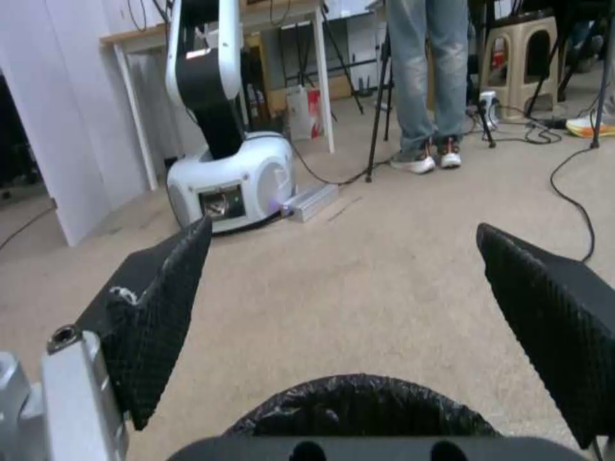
1. Which has more distance from the camera: the spot at pixel [393, 200] or the spot at pixel [501, 358]? Answer in a sentence.
The spot at pixel [393, 200] is further.
2. Tell me how far into the scene the spot at pixel [214, 410] sits, measured from the camera. (Unit: mm) Tell me briefly.
Depth: 599 millimetres.
3. Roughly how far is the spot at pixel [473, 210] from the spot at pixel [214, 410] in the actual scene, in mm? Tell me briefly.
roughly 897 millimetres
4. How far back from the lens is the spot at pixel [266, 158], in mm? Answer in a sentence.
It's 1164 millimetres away.
5. Need depth of the spot at pixel [473, 210] from the camera. (Unit: mm) Answer in a sentence.
I'd estimate 1019 millimetres.
6. Any idea how far the spot at pixel [47, 69] is from the spot at pixel [266, 158], in mm? Tell me briefly.
roughly 1072 millimetres
